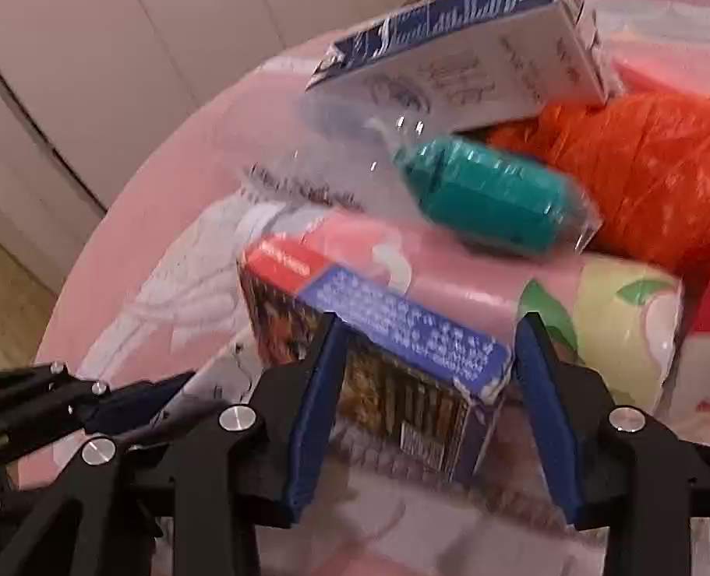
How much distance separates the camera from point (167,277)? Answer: around 26.2 cm
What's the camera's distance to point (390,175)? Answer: around 18.4 cm
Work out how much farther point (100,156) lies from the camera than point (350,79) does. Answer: around 71.1 cm
